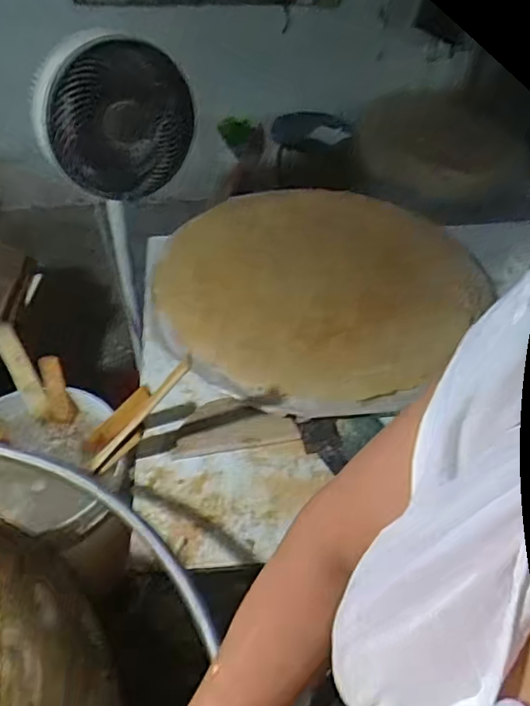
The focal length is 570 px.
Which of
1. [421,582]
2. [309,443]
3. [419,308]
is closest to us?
[421,582]

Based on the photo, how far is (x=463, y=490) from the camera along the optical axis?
0.285m

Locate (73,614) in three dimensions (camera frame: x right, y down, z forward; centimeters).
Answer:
(-18.7, 25.5, 55.4)

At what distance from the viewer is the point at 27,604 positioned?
552 millimetres

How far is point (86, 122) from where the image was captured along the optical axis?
3.258 feet

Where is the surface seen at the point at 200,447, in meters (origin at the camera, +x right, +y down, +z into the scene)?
(-0.104, 0.154, 0.921)

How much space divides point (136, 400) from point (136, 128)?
19.92 inches

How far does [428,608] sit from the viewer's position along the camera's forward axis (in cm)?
28.9

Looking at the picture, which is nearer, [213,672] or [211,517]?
[213,672]

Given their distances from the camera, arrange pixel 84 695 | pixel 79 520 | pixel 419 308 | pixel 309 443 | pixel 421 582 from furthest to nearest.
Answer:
pixel 419 308 > pixel 309 443 > pixel 79 520 > pixel 84 695 > pixel 421 582

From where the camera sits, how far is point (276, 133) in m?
2.056

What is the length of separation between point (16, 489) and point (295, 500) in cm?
43.2

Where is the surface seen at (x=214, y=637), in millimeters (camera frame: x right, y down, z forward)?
(-51, 287, 572)

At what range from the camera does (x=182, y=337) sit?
1.000m

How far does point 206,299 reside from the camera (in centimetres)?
105.8

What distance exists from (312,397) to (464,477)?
67.9cm

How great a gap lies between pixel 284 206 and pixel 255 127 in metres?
0.891

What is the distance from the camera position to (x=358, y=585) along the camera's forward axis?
33.7cm

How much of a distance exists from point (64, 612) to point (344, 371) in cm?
59.5

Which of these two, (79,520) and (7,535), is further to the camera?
(79,520)

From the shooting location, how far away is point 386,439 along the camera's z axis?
0.398m

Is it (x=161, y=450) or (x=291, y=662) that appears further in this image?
(x=161, y=450)

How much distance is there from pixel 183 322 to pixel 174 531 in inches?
14.68
